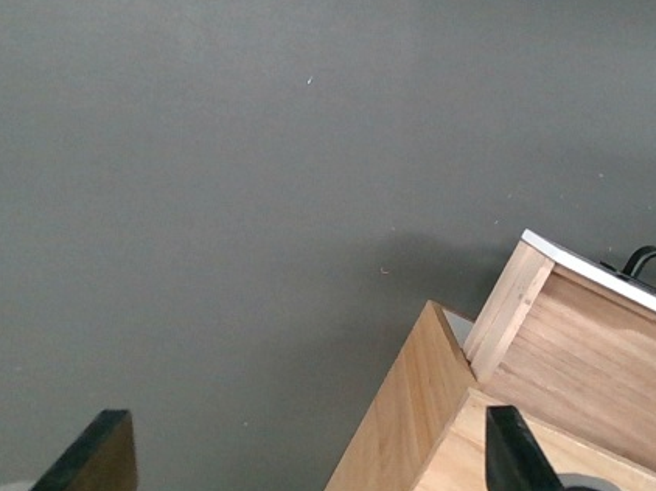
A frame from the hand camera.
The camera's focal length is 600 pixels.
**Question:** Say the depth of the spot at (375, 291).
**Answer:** The spot at (375, 291) sits about 627 mm away.

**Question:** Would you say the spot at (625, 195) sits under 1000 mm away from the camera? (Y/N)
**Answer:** Y

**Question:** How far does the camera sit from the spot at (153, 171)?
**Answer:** Close to 602 mm.

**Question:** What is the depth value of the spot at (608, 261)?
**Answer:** The depth is 615 mm.

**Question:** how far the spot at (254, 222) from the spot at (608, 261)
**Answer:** I'd say 368 mm.

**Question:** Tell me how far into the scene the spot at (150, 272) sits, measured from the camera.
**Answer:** That's 628 mm.

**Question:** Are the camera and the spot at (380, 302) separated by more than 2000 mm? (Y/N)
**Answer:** N

